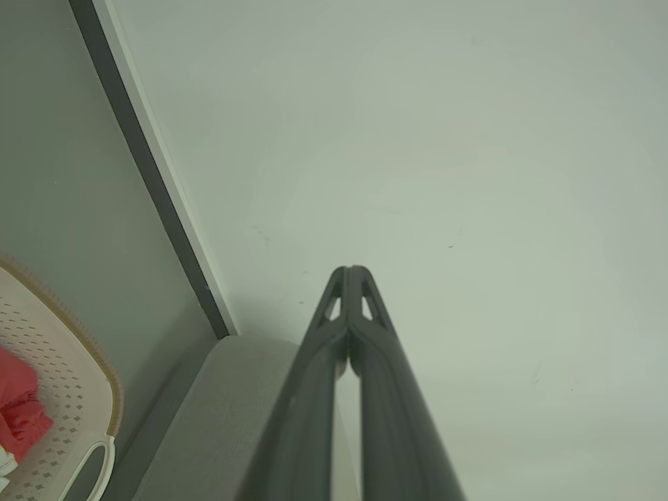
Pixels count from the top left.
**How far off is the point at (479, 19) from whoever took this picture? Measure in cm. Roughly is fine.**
40 centimetres

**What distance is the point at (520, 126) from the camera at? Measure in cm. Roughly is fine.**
44 centimetres

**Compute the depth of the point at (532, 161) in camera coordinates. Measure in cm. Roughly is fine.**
46 centimetres

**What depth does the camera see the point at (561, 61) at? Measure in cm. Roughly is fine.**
40 centimetres

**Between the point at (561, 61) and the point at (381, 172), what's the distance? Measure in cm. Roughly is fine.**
26 centimetres

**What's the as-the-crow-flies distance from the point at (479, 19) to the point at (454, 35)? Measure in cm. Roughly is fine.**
3 centimetres

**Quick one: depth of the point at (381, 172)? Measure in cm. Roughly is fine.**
50 centimetres

